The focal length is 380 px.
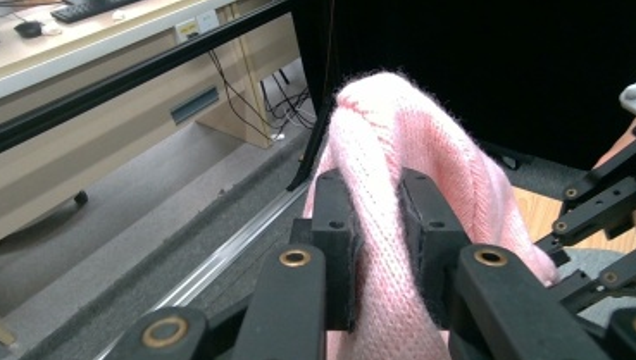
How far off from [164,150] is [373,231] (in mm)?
1965

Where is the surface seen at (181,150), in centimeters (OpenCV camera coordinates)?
(-66.8, -14.5, 186.8)

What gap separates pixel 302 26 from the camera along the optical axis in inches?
55.89

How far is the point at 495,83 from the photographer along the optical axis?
1.301m

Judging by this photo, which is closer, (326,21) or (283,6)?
(283,6)

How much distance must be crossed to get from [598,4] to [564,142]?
0.476 meters

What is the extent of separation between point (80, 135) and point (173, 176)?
57.8 centimetres

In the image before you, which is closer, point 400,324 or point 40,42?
point 400,324

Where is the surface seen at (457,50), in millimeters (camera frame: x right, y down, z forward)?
(498, -461, 1306)

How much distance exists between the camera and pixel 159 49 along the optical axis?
1.231 metres

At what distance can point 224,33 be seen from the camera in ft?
3.408

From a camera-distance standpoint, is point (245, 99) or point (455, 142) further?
point (245, 99)

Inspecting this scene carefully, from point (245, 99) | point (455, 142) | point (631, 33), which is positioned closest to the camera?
point (455, 142)

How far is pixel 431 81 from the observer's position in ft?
4.736

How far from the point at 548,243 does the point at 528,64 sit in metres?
1.207

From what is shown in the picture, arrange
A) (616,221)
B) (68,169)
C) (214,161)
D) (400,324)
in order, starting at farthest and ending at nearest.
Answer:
1. (214,161)
2. (68,169)
3. (616,221)
4. (400,324)

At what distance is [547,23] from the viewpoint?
109.1 cm

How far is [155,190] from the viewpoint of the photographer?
166.2 cm

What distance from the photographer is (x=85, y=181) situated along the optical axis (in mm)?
1214

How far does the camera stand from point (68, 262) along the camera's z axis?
55.59 inches

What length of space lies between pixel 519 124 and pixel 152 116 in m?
1.320

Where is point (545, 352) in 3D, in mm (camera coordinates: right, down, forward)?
(31, 23, 49)

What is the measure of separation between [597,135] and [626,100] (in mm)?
1330
